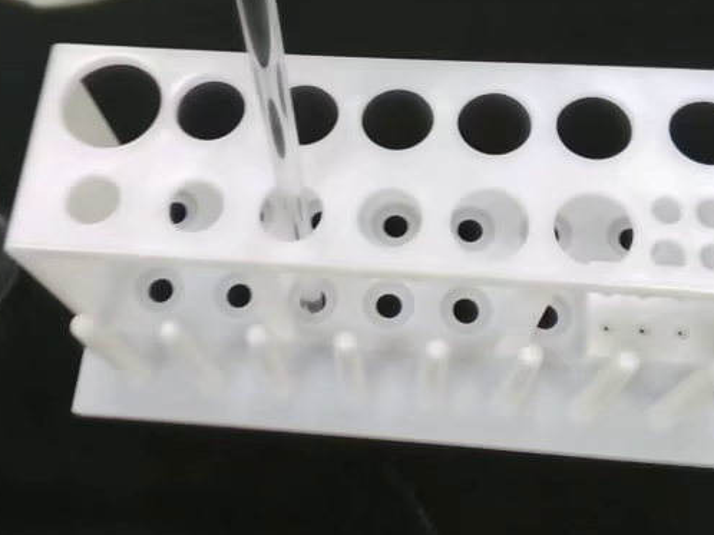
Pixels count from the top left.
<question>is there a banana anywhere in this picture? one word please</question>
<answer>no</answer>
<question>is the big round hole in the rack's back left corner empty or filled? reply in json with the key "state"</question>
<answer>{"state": "empty"}</answer>
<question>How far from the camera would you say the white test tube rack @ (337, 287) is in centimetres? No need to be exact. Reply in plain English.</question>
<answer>Estimated at 33 cm.</answer>
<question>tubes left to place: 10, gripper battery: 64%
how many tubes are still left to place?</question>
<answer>10 tubes</answer>
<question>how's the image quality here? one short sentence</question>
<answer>it's a bit soft and blurry, with the white plastic looking bright against a dark background.</answer>
